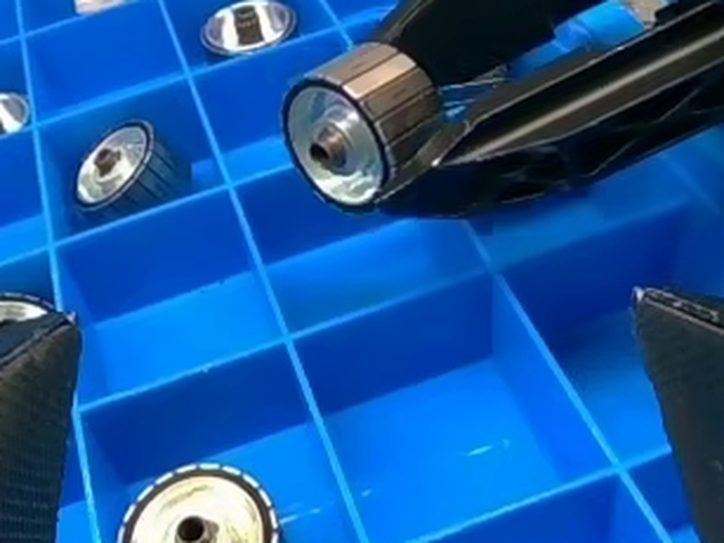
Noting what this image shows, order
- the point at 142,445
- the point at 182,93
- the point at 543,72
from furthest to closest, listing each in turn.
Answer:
1. the point at 182,93
2. the point at 142,445
3. the point at 543,72

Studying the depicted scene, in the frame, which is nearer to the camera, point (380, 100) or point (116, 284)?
point (380, 100)

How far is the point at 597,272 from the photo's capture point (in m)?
0.23

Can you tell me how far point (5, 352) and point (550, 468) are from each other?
16.1 centimetres

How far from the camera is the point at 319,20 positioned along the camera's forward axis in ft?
0.98

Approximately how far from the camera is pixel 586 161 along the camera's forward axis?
0.18 m

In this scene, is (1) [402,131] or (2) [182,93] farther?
(2) [182,93]

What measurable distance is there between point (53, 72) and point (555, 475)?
206 mm

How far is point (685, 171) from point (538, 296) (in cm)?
4.4

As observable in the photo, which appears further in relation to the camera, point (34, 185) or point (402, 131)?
point (34, 185)

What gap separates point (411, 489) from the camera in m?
0.22

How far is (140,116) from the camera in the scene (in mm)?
278

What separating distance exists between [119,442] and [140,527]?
2.5 cm

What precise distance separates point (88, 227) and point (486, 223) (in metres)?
0.12

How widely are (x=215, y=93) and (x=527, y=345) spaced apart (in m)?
0.13

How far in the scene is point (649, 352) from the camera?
10.9cm

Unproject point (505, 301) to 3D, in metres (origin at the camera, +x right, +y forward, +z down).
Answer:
(0.032, 0.215, 0.006)

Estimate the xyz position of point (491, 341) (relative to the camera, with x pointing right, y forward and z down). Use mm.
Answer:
(31, 235, 17)

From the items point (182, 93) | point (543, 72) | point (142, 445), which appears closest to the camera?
point (543, 72)

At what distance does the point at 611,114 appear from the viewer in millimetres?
171

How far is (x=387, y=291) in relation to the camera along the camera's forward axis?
0.25 m

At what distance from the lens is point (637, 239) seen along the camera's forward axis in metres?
0.23

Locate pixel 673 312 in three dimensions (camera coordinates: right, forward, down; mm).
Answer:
(33, 103, 4)
